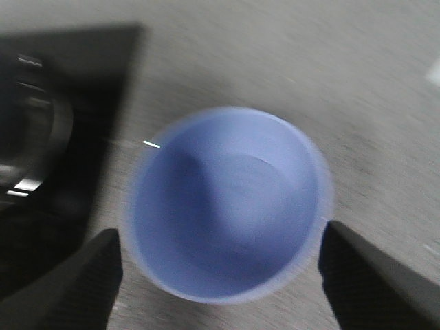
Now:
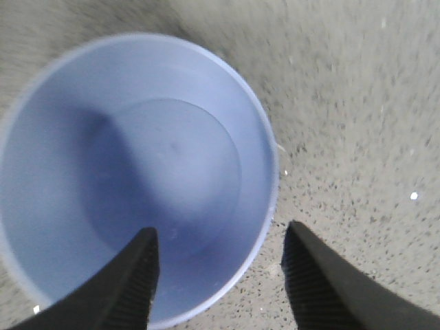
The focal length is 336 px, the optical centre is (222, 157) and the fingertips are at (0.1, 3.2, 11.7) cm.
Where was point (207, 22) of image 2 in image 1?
[275, 107]
